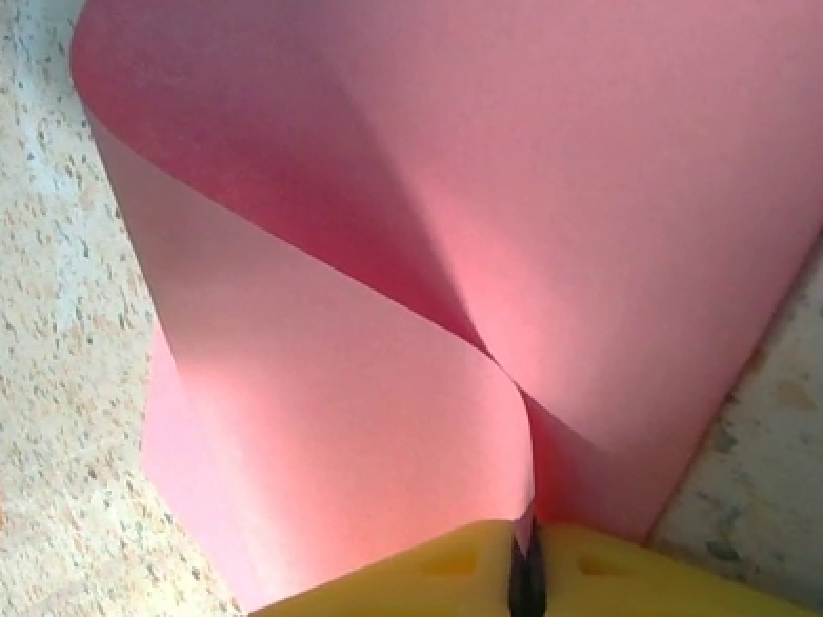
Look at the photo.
The gripper's remaining advance to be level with the pink paper located at column 527, row 41 is 1 cm.
Going by the hand-eye camera, the hand must shift toward the pink paper located at column 527, row 41 up.
